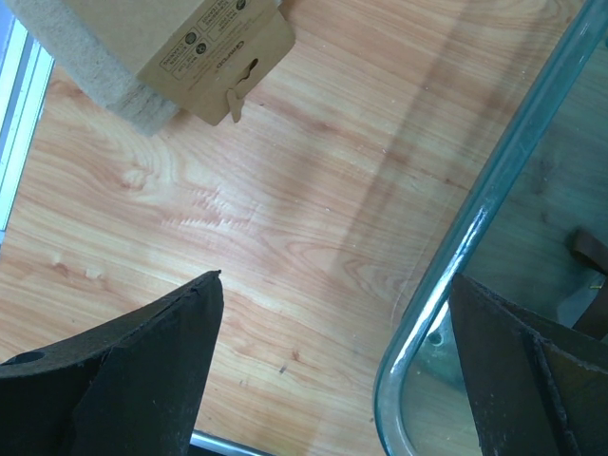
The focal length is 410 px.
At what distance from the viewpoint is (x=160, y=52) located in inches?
7.54

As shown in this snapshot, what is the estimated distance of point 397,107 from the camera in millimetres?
268

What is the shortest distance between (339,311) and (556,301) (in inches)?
6.46

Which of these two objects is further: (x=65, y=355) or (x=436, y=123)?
(x=436, y=123)

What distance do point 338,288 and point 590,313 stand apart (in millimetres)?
170

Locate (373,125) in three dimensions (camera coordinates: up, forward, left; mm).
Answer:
(68, 271, -47)

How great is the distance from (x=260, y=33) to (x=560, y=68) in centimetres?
15.7

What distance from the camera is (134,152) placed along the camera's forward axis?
280 millimetres

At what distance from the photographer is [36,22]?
8.10 inches

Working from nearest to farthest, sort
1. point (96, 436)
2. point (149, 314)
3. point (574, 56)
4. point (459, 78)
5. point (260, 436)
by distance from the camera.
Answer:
point (96, 436) → point (149, 314) → point (574, 56) → point (459, 78) → point (260, 436)

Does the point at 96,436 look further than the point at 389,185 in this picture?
No

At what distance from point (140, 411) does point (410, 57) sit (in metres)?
0.251

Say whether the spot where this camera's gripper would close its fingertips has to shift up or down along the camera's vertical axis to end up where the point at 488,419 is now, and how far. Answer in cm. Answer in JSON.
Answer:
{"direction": "down", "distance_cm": 3.3}

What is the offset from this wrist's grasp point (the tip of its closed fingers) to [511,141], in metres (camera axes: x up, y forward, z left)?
(0.061, 0.043, -0.090)

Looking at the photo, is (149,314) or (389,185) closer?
(149,314)

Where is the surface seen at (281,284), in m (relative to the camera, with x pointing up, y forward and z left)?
(-0.040, 0.296, 0.015)

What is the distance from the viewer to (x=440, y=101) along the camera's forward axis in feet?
0.874

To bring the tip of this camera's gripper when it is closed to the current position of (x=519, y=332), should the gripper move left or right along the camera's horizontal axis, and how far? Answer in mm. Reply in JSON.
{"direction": "right", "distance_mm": 37}

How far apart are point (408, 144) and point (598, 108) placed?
0.133m

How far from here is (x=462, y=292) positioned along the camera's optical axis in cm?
13.0

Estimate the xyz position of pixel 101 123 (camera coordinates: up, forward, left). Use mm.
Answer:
(67, 276, 130)

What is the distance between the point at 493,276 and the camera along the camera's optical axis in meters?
0.290

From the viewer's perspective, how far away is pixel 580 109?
0.865ft

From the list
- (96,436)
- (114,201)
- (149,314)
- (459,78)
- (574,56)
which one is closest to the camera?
(96,436)

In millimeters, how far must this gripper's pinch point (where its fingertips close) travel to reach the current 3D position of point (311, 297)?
152

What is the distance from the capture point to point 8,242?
0.968 feet

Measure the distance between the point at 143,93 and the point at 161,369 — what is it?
0.493 ft
